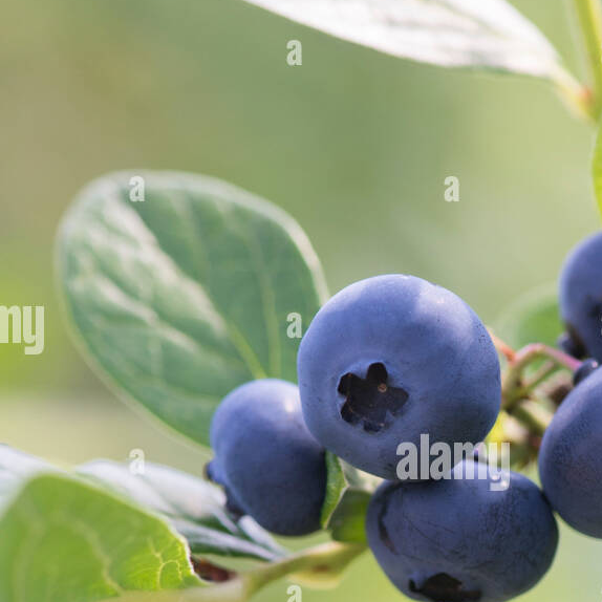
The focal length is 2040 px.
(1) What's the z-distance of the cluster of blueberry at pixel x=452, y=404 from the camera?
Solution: 14 cm
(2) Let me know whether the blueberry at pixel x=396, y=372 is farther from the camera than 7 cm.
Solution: yes
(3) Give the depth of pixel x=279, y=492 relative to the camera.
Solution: 15 cm
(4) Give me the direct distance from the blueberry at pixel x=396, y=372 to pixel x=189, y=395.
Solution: 4 cm
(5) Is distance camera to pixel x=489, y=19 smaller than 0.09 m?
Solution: no
